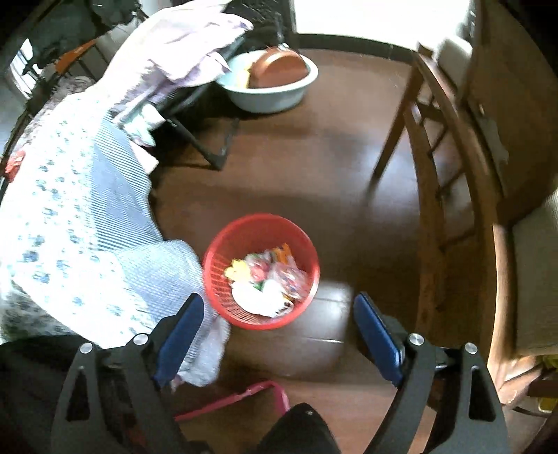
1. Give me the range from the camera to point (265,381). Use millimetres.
Roughly 451 millimetres.
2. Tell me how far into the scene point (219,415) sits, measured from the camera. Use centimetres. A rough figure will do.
Roughly 43 centimetres.
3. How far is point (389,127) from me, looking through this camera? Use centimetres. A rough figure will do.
Roughly 67 centimetres.
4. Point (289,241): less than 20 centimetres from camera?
No.
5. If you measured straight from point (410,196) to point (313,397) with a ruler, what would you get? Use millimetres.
Roughly 641 millimetres.
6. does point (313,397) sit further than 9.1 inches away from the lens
Yes.
